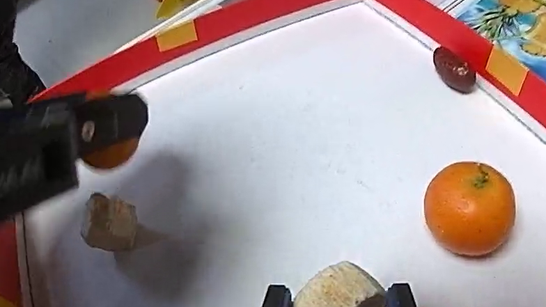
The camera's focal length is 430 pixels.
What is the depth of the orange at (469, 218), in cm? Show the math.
Physical span ≈ 3.3 cm
Edge pixels: (469, 161), (469, 255)
Span in pixels = 255 − 161 = 94 px
Distance = focal length × physical span / span in pixels = 430 × 3.3 / 94 = 15.1 cm
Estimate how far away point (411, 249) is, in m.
0.163
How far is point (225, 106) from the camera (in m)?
0.219
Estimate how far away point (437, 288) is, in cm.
15.2
